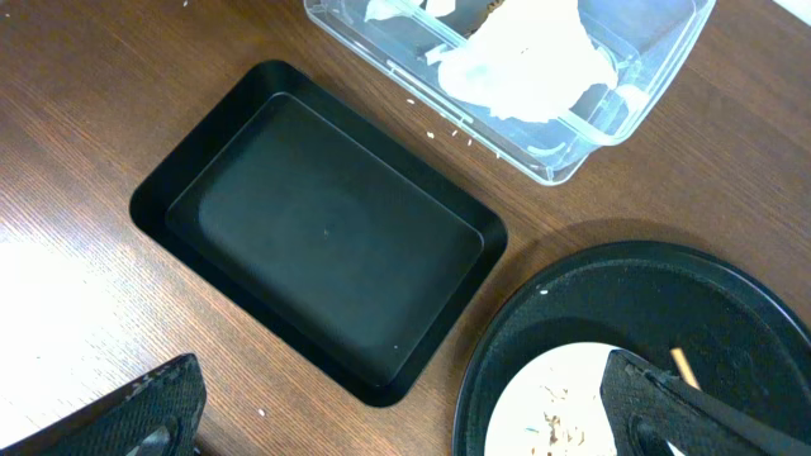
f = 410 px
How far does the TCP still need to travel forward to reach the level of the shallow black tray @ [347, 246]? Measure in cm. Just the number. 25.8
Estimate the left/right move needed to align the gripper with the shallow black tray @ [347, 246]. Measure in cm. 5.3 to the left
